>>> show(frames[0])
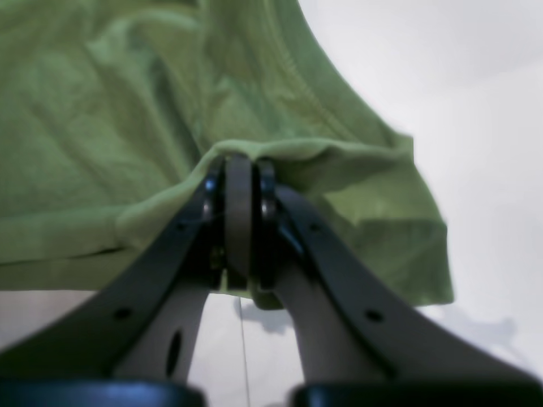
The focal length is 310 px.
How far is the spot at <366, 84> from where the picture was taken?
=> Approx. 240 mm
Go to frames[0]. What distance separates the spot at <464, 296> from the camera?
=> Approx. 236 mm
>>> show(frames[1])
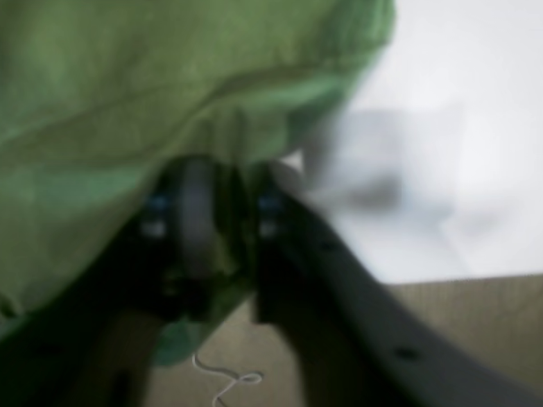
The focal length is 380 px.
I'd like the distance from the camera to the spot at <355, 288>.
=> Approx. 70 mm
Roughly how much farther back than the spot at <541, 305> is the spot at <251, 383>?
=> Approx. 176 mm
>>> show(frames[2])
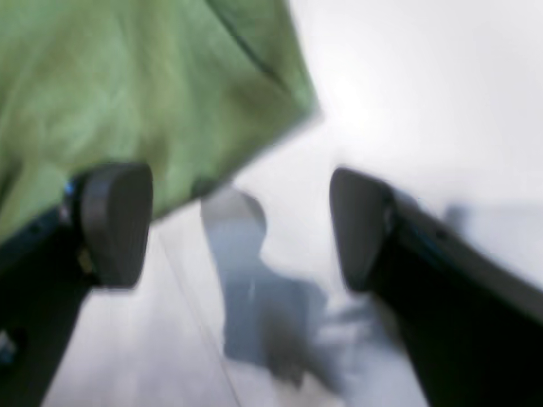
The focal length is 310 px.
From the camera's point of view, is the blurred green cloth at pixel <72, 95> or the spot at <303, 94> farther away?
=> The blurred green cloth at pixel <72, 95>
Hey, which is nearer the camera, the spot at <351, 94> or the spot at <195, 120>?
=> The spot at <351, 94>
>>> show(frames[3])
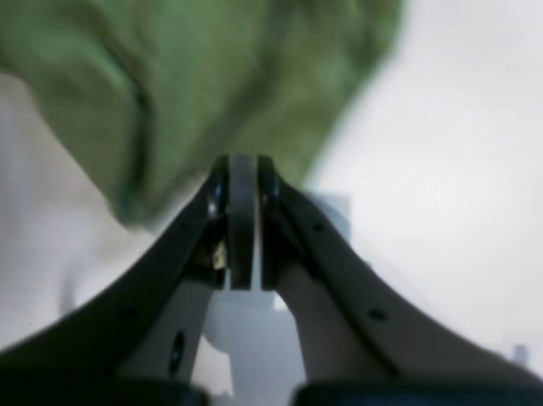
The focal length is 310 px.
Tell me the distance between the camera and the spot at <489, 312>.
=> Approx. 122 mm
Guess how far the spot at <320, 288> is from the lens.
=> Approx. 67 mm
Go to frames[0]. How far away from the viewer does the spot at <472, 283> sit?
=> Approx. 235 mm
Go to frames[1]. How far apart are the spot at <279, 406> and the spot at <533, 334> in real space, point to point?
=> Approx. 640 mm
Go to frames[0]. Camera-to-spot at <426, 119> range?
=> Approx. 231 mm
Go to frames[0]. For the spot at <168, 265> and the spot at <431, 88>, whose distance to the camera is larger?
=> The spot at <431, 88>
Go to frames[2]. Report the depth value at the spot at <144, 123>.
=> Approx. 163 mm
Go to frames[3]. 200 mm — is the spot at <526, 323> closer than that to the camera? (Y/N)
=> Y
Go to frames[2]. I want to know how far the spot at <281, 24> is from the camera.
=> Approx. 131 mm
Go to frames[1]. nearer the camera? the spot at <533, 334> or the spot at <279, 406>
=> The spot at <533, 334>
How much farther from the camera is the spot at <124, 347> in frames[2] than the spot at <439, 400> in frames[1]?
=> 148 mm
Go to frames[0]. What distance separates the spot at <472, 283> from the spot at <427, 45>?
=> Approx. 174 mm
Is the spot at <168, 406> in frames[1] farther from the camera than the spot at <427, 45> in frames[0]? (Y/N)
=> Y
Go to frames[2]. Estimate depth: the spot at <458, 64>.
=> Approx. 112 mm
